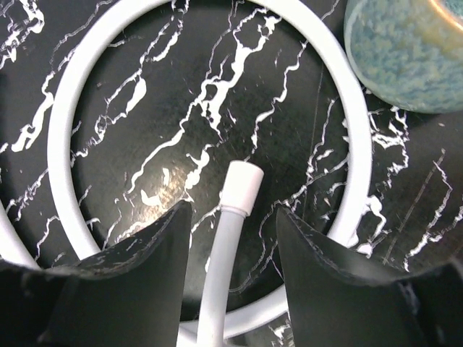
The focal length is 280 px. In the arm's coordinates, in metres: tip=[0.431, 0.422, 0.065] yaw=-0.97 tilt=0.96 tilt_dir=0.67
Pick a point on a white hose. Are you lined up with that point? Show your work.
White hose: at (243, 319)
Going straight down, the gripper lands at: (234, 212)
Error right in the picture ≈ 0.003 m
Error up in the picture ≈ -0.072 m
Picture right, in the arm's axes = (cos(yaw), sin(yaw)) = (cos(-0.97), sin(-0.97)) = (0.565, -0.825)
Picture up, in the arm's axes = (-sin(yaw), cos(yaw)) = (0.825, 0.565)
Move = error right × picture right + error up × picture up = 0.003 × (0.565, -0.825) + (-0.072) × (0.825, 0.565) = (-0.058, -0.043) m
New position = tip + move = (0.431, 0.422) + (-0.058, -0.043) = (0.373, 0.379) m
Distance to move = √((-0.058)² + (-0.043)²) = 0.072 m
Lined up (within 0.02 m)? 0.072 ≥ 0.02, so no
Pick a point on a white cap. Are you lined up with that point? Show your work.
White cap: at (243, 180)
Going straight down, the gripper lands at: (234, 212)
Error right in the picture ≈ 0.005 m
Error up in the picture ≈ 0.018 m
Picture right, in the arm's axes = (cos(yaw), sin(yaw)) = (cos(-0.97), sin(-0.97)) = (0.565, -0.825)
Picture up, in the arm's axes = (-sin(yaw), cos(yaw)) = (0.825, 0.565)
Move = error right × picture right + error up × picture up = 0.005 × (0.565, -0.825) + 0.018 × (0.825, 0.565) = (0.018, 0.006) m
New position = tip + move = (0.431, 0.422) + (0.018, 0.006) = (0.449, 0.428) m
Distance to move = √(0.018² + 0.006²) = 0.019 m
Lined up (within 0.02 m)? 0.019 < 0.02, so yes
